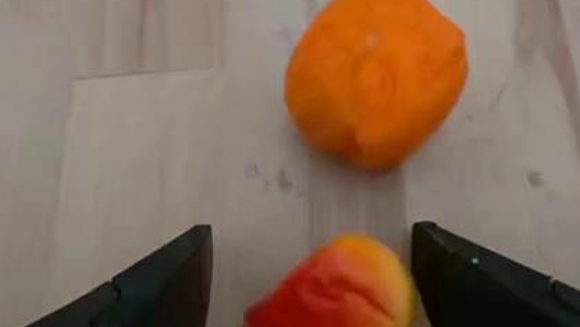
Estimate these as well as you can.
depth from camera for the red-orange fruit @ (333, 306)
Answer:
In this image, the depth of the red-orange fruit @ (333, 306) is roughly 3.4 inches.
How far is the spot at (520, 56) from where the picture was taken?
Answer:
The camera sees the spot at (520, 56) at a depth of 4.8 inches.
Going by depth from the camera, is the small orange fruit @ (377, 70) the nearer one relative to the spot at (480, 128)? True or false?
Answer:
True
Tell me how far into the scene the spot at (330, 118) sits, measured from the camera.
Answer:
The range from the camera to the spot at (330, 118) is 3.8 inches.
Estimate the distance from the camera to the spot at (202, 68).
Answer:
The depth of the spot at (202, 68) is 5.0 inches.
Tell me if the spot at (181, 194) is farther away than the spot at (497, 283). True or false?
Answer:
True
